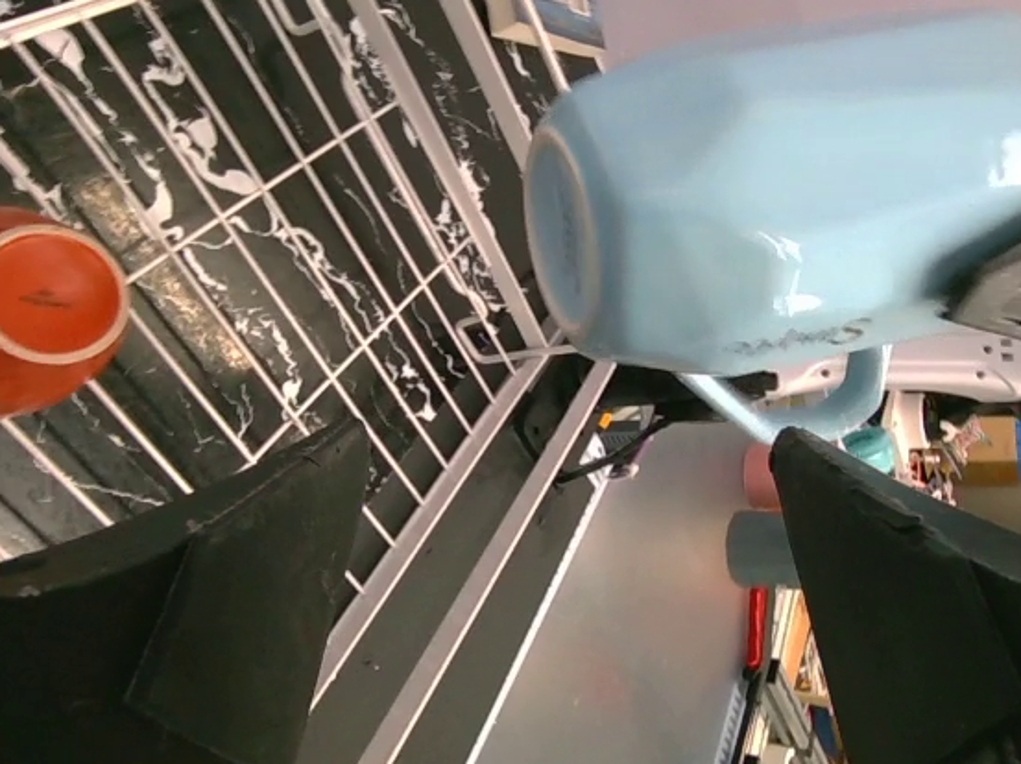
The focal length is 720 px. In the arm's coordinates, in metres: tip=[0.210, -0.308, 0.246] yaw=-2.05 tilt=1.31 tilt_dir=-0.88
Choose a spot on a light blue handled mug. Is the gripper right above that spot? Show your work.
Light blue handled mug: at (757, 202)
Where the gripper would land: (74, 461)
Error right in the picture ~ -0.008 m, after correcting for the viewing angle (in raw pixels, the point is right of the landing spot)
Error up in the picture ~ 0.037 m
Picture right, in the arm's axes = (cos(yaw), sin(yaw)) = (cos(-2.05), sin(-2.05)) = (-0.461, -0.887)
Picture up, in the arm's axes = (-sin(yaw), cos(yaw)) = (0.887, -0.461)
Move = error right * picture right + error up * picture up = -0.008 * (-0.461, -0.887) + 0.037 * (0.887, -0.461) = (0.037, -0.010) m
Goal = tip + move = (0.210, -0.308) + (0.037, -0.010) = (0.247, -0.318) m
Length of the move = sqrt(0.037**2 + (-0.010)**2) = 0.038 m
Lined up (within 0.02 m)? 0.038 >= 0.02, so no
